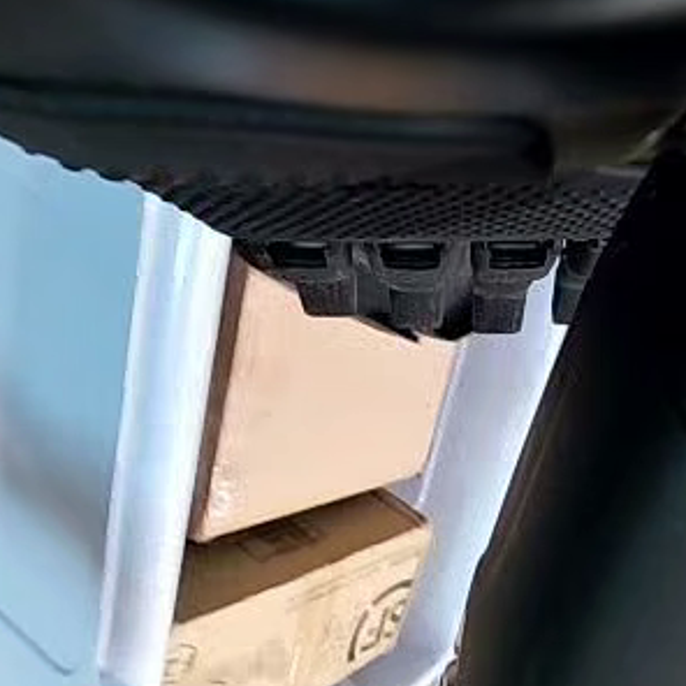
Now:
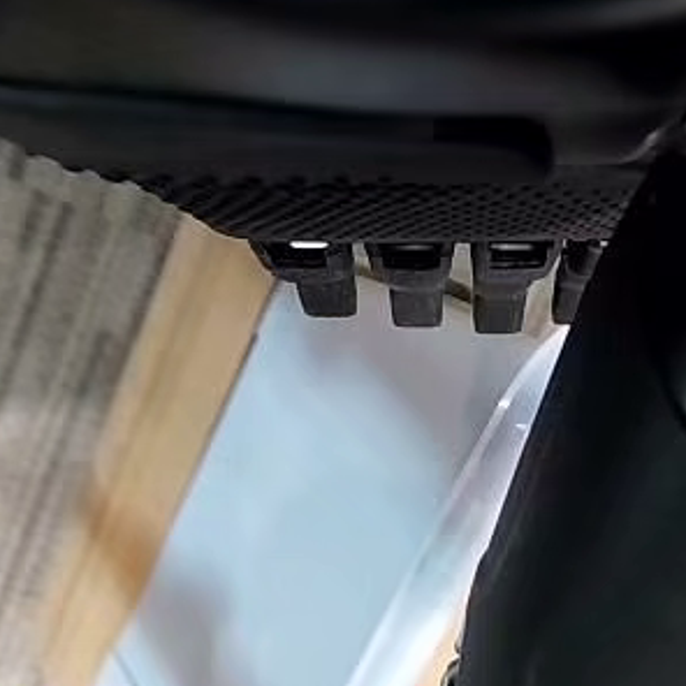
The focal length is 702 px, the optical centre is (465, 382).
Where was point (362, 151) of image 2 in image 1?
on the gripper
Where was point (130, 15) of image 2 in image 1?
on the gripper
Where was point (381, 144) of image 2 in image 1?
on the gripper
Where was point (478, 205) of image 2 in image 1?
on the gripper
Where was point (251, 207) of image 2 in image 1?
on the gripper
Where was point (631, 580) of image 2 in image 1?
on the gripper
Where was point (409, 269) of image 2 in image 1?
on the gripper
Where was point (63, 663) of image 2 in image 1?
out of view
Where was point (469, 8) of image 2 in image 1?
on the gripper
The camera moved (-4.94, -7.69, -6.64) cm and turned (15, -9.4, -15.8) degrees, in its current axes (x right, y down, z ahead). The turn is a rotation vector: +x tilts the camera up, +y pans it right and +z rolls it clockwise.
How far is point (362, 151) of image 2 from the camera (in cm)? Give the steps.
Same point in image 1: it moves with the camera, so can't triangulate
Depth ≈ 6.1 cm
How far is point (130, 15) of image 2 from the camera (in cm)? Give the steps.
Same point in image 1: it moves with the camera, so can't triangulate
Depth ≈ 4.8 cm
